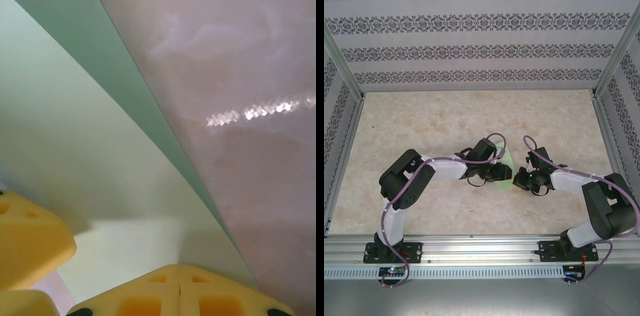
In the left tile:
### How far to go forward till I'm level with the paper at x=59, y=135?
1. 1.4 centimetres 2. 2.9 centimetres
2.

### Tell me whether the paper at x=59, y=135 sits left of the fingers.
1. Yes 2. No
1.

